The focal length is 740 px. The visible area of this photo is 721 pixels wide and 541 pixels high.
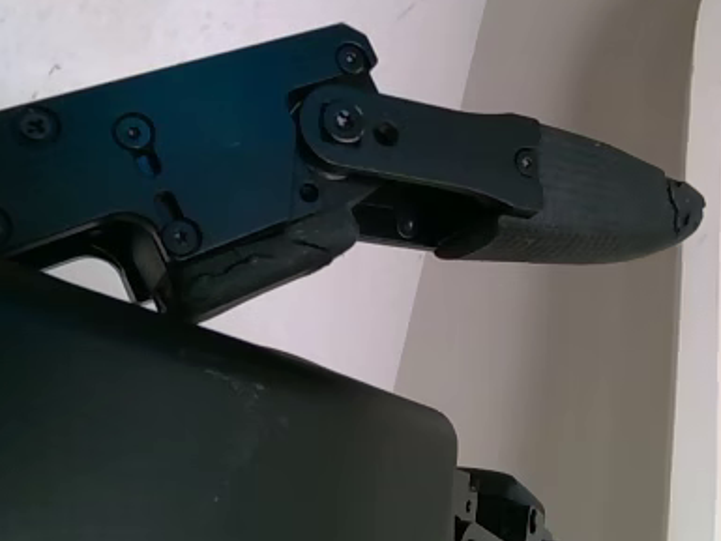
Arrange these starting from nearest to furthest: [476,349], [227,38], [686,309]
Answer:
[227,38] < [686,309] < [476,349]

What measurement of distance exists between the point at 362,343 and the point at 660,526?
0.38 meters

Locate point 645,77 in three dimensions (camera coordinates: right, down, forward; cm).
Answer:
(40.9, -27.7, 102.5)

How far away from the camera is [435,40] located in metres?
0.79

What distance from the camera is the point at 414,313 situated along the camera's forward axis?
3.027 feet

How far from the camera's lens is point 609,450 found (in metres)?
0.81

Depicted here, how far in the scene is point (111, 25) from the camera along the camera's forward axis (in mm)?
313

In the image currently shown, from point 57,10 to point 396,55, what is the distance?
16.62 inches

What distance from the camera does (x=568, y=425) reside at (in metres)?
0.83

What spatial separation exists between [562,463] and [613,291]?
21.0cm

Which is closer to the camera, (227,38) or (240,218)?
(240,218)

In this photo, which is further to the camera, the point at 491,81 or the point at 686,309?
the point at 491,81

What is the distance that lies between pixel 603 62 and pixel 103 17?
89.7 centimetres

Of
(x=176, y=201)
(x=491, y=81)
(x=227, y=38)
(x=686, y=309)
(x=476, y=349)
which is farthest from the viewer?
(x=491, y=81)

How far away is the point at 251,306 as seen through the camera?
0.46 m

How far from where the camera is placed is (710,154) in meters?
0.82

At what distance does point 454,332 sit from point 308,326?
15.31 inches

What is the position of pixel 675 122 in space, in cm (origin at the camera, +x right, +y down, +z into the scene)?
(43.3, -20.4, 98.5)

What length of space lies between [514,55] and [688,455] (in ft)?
2.14

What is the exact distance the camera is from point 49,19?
28.1cm

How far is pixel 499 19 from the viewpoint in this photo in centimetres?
111.5

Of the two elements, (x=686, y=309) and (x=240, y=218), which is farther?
(x=686, y=309)

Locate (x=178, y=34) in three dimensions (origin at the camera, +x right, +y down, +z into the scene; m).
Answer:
(-0.089, -0.115, 0.358)
